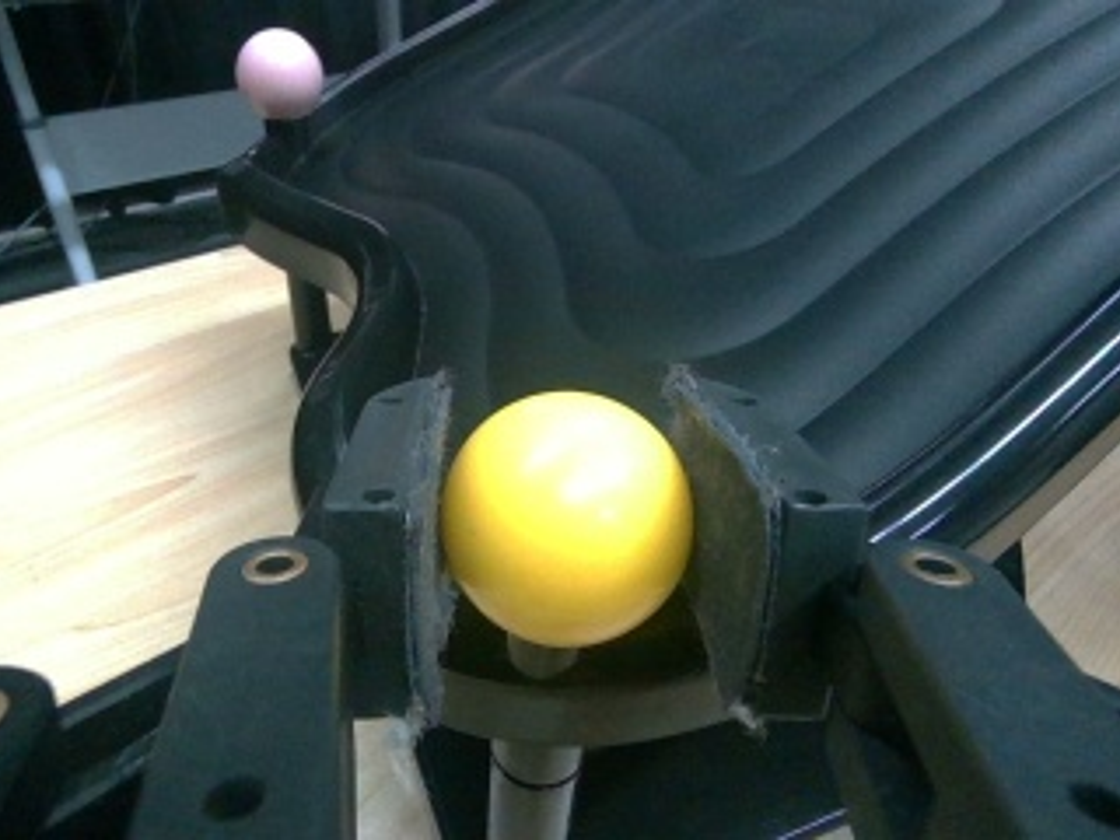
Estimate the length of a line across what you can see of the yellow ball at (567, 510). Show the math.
Actual size ≈ 2.9 cm
Edges: (567, 393), (567, 645)
Apparent size = 645 - 393 = 252 px
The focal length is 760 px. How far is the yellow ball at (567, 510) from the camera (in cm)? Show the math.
Depth = focal length * actual size / apparent size = 760 * 2.9 / 252 = 8.7 cm
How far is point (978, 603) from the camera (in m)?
0.06
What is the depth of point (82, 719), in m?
0.06
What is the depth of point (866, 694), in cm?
6.6
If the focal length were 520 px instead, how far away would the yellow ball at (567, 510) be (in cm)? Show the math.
Depth = focal length * actual size / apparent size = 520 * 2.9 / 252 = 6.0 cm
